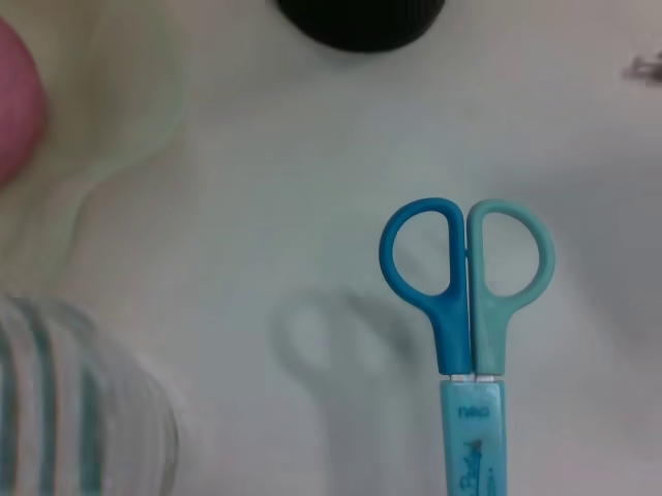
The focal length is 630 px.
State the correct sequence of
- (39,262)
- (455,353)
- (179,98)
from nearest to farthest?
(455,353) < (39,262) < (179,98)

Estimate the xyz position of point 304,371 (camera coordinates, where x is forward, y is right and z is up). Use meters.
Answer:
(0.222, -0.007, -0.043)

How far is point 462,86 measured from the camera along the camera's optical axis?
26.5 centimetres

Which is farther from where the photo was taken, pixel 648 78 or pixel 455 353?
pixel 648 78

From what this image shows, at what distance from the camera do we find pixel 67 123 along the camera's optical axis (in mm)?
229

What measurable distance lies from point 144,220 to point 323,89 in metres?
0.089

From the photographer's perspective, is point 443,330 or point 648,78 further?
point 648,78

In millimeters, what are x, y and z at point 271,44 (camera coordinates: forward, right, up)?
(258, -21, 84)

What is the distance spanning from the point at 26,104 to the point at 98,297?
0.067 metres

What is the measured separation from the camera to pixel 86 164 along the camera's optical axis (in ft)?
0.729

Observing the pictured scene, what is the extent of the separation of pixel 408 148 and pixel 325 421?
11.1 cm

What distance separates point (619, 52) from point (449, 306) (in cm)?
17.1

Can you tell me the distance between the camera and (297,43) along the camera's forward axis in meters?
0.260

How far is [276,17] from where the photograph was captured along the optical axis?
0.859 feet

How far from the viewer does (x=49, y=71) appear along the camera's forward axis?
0.777ft

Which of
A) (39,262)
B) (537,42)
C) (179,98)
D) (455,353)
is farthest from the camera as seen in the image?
(537,42)

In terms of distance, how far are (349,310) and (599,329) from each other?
0.097 m

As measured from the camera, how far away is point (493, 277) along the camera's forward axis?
24.3 cm

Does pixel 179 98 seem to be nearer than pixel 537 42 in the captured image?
Yes

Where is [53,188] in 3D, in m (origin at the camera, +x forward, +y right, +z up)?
(0.220, -0.094, 0.022)

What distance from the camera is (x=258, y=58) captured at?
0.837ft

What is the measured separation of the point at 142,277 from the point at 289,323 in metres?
0.054

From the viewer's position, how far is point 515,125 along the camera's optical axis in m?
0.263
